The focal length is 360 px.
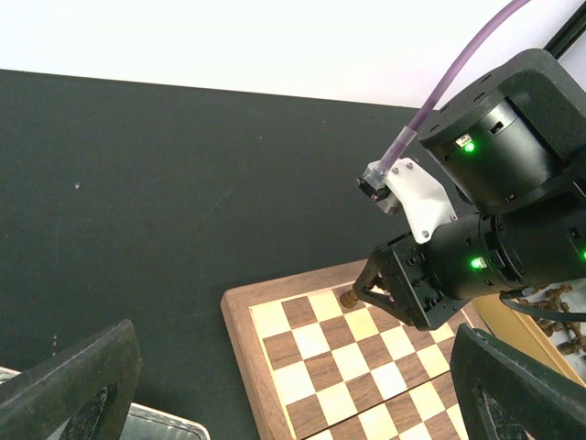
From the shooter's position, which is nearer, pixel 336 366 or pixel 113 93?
pixel 336 366

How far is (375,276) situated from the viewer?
12.86 inches

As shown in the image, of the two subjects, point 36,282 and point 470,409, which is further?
point 36,282

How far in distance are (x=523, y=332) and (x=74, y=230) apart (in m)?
0.510

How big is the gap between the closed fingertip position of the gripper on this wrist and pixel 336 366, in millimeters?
265

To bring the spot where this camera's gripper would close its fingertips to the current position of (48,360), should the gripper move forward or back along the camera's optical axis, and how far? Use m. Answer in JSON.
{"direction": "back", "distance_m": 0.026}

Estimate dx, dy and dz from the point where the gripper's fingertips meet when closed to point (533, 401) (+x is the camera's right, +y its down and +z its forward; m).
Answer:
(0.042, -0.001, -0.032)

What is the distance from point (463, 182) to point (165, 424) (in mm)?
274

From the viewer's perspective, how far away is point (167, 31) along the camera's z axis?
50.1 centimetres

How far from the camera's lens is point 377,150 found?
0.607 m

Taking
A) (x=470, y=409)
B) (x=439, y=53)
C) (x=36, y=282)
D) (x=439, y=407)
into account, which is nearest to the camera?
(x=470, y=409)

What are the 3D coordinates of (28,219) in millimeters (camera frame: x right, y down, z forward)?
(-264, -3, 353)

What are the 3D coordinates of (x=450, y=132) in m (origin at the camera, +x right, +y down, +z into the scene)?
(0.078, -0.045, 0.178)

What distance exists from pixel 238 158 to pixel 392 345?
30.6 centimetres

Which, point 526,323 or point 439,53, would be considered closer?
point 526,323

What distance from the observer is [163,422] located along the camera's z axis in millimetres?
269

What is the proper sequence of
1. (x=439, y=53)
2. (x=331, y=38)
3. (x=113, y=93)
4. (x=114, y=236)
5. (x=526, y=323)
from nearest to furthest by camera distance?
(x=114, y=236) → (x=526, y=323) → (x=113, y=93) → (x=331, y=38) → (x=439, y=53)

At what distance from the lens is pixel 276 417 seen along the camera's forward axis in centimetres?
29.5

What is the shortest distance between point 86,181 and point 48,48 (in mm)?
224

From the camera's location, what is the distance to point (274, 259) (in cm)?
41.5

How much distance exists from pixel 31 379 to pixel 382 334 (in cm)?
35.1

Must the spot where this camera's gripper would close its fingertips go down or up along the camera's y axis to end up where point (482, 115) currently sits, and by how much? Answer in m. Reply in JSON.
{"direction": "up", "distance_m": 0.084}

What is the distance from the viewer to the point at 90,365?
7.3 centimetres

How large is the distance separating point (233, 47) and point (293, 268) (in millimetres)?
359

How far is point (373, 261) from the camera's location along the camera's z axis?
0.291 meters

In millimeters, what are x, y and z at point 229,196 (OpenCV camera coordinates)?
(-81, -32, 449)

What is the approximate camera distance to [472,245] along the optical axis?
8.95 inches
